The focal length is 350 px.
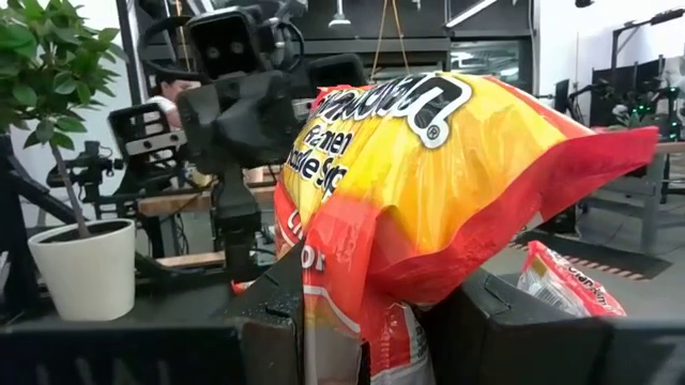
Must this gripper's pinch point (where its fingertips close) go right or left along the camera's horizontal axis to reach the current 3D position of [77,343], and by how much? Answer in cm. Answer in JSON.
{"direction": "left", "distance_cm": 3.6}

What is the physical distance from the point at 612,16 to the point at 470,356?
526.1 centimetres

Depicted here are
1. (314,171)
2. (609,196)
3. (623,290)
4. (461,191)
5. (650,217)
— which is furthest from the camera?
(609,196)

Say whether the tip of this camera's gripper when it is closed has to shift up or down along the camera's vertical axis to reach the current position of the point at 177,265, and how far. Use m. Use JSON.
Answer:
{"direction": "down", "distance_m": 0.127}

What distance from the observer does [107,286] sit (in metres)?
0.511

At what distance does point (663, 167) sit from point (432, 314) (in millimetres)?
3481

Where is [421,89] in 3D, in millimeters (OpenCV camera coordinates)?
(18, -23, 79)

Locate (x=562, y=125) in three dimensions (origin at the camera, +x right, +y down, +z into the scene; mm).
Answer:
(38, -11, 60)

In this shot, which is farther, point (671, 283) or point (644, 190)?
point (644, 190)

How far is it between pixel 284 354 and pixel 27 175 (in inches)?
28.83

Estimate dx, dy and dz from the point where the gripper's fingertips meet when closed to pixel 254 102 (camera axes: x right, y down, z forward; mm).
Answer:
(-67, -76, 116)

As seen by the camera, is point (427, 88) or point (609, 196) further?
point (609, 196)

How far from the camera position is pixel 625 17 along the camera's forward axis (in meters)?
3.778

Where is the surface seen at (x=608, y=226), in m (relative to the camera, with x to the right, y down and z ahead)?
(2.397, 0.320, 3.088)

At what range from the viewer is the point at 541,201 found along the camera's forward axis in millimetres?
63

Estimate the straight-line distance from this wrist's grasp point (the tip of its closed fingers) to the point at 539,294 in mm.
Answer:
273

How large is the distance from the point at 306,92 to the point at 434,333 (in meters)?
0.210

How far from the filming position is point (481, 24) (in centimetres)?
476.0

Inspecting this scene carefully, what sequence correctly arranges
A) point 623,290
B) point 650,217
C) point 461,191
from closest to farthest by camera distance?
1. point 461,191
2. point 623,290
3. point 650,217

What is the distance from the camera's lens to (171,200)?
1.379 m

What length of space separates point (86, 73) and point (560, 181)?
1.955ft

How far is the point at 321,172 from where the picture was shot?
0.306 ft

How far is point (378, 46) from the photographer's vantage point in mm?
4664

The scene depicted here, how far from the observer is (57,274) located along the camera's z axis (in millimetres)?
483

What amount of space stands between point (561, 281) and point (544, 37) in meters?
5.171

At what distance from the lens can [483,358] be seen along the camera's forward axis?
6.1 centimetres

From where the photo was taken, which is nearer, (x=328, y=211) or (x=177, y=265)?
(x=328, y=211)
